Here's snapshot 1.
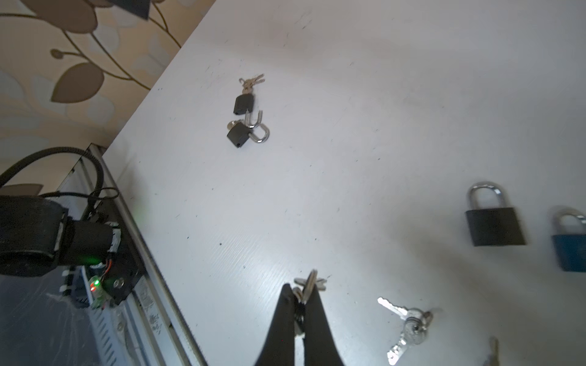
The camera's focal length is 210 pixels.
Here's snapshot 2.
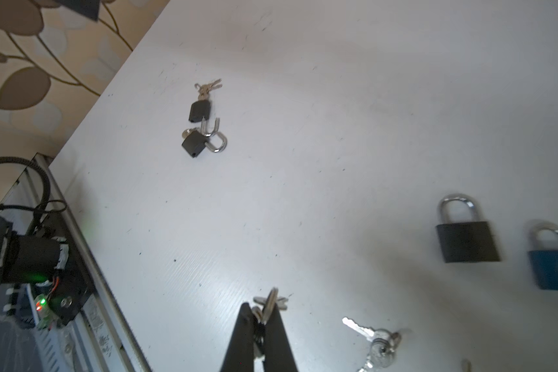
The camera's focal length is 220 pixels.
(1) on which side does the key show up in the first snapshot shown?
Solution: right
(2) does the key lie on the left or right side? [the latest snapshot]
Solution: right
